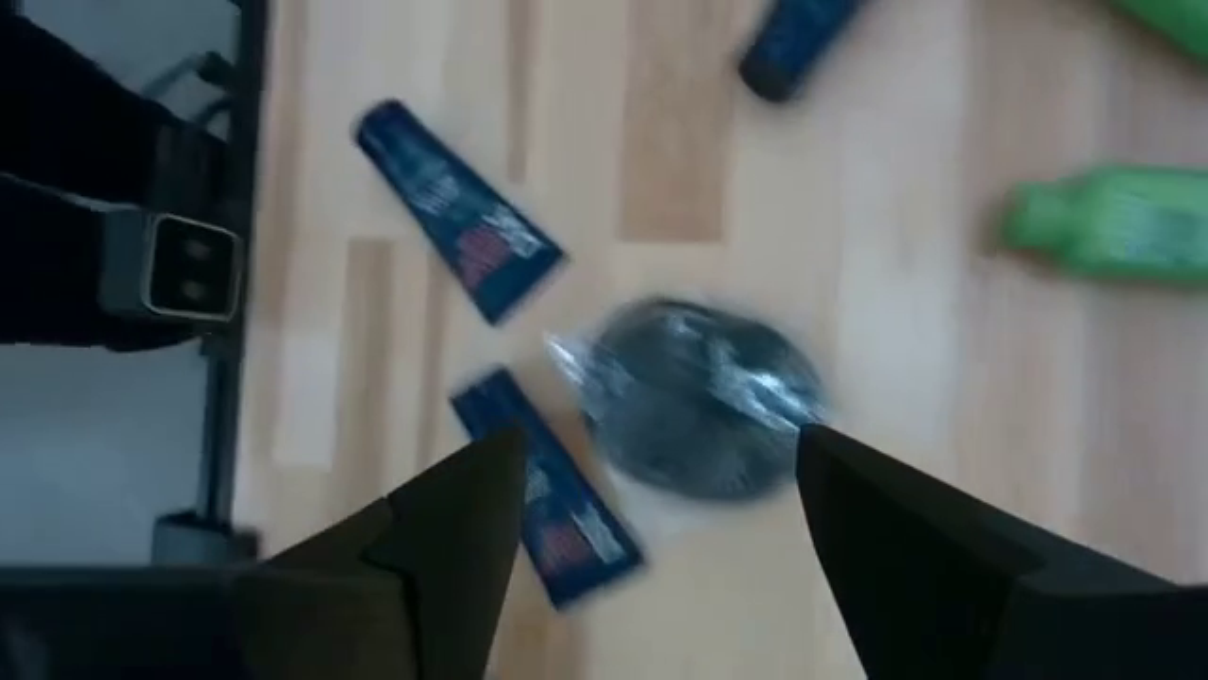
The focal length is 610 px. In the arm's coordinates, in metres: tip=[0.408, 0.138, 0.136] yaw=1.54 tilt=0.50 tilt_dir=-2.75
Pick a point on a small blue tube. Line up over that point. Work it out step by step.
Small blue tube: pixel (497, 252)
Spot straight below the gripper: (708, 419)
Error right in the picture: about -0.092 m
Error up in the picture: about 0.073 m
Picture right, in the arm's axes = (cos(yaw), sin(yaw)) = (cos(1.54), sin(1.54)) = (0.031, 1.000)
Picture up, in the arm's axes = (-sin(yaw), cos(yaw)) = (-1.000, 0.031)
Move = error right * picture right + error up * picture up = -0.092 * (0.031, 1.000) + 0.073 * (-1.000, 0.031) = (-0.076, -0.090) m
New position = tip + move = (0.408, 0.138) + (-0.076, -0.090) = (0.332, 0.048) m
Distance to move = sqrt((-0.076)^2 + (-0.090)^2) = 0.118 m
Lined up already (within 0.02 m)? 0.118 >= 0.02, so no
